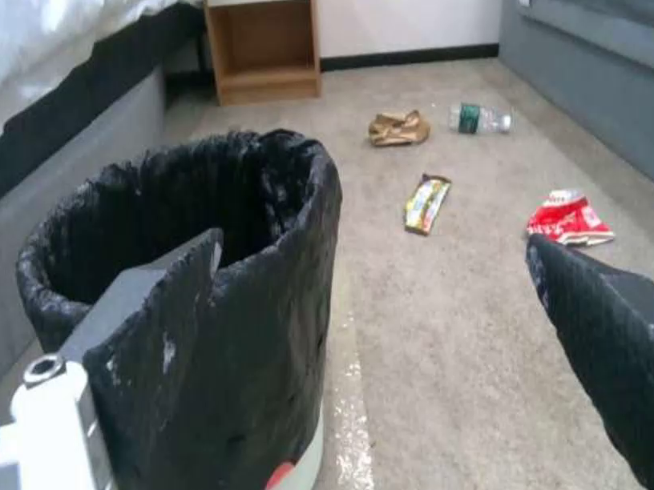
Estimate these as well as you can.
Is the point at (368, 411) located more distant from the camera compared to the small bottle at (478, 118)? Reply YES or NO. Answer: NO
Guess how far the point at (360, 404) is from the lens. Reply in plain English. Answer: Looks like 52.6 centimetres.
how far away is the yellow-green wrapper at (427, 202) from the small bottle at (478, 118)
Reply in plain English. Answer: roughly 39.0 centimetres
Please tell me the depth of the yellow-green wrapper at (427, 202) as seen from the camera. Reply in plain English. Answer: It's about 86.8 centimetres away.
The point at (277, 70) or the point at (125, 236), which one's closer? Reply in plain English. Answer: The closer one is the point at (125, 236).
I'd like the distance from the camera to the point at (283, 270). Reply in plain English. Answer: 27.7 centimetres from the camera.
Looking at this photo, what's the depth of the point at (77, 88)? Reply in plain English. Answer: It's roughly 76.9 centimetres from the lens.
So is the point at (330, 90) further from the camera than 380 centimetres, would you say? Reply YES or NO. Answer: NO
